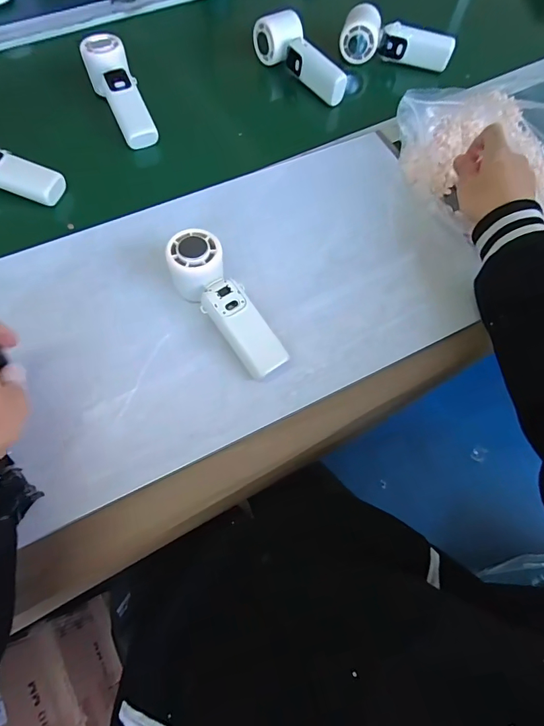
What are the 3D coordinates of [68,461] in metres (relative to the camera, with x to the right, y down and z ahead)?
(-0.183, 0.089, 0.360)

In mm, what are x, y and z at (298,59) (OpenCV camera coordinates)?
(38, -436, 595)

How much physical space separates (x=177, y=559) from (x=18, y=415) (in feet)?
0.733

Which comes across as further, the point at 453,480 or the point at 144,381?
the point at 453,480

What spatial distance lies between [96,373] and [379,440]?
0.943 metres

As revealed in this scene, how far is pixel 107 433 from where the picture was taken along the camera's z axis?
1.249ft

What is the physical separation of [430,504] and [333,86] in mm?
1022

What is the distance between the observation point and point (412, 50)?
2.068 ft

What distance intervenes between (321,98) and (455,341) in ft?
1.368

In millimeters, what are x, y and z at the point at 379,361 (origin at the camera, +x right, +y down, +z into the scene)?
(112, -1, 427)

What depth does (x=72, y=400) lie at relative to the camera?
388 mm

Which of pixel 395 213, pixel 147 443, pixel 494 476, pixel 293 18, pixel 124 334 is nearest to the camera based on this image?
pixel 147 443

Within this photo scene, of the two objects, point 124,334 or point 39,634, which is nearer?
point 124,334

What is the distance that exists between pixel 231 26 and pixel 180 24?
101mm

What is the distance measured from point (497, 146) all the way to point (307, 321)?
265 millimetres

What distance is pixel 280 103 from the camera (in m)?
0.663

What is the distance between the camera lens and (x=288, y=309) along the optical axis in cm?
44.9

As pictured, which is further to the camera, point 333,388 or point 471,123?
point 471,123

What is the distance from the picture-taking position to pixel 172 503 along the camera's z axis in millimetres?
365

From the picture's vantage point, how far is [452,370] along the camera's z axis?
17.04 inches

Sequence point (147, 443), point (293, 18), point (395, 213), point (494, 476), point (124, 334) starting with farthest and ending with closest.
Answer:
point (494, 476)
point (293, 18)
point (395, 213)
point (124, 334)
point (147, 443)

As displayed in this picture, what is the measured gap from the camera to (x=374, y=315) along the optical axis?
1.474 feet

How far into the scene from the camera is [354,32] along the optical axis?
616mm
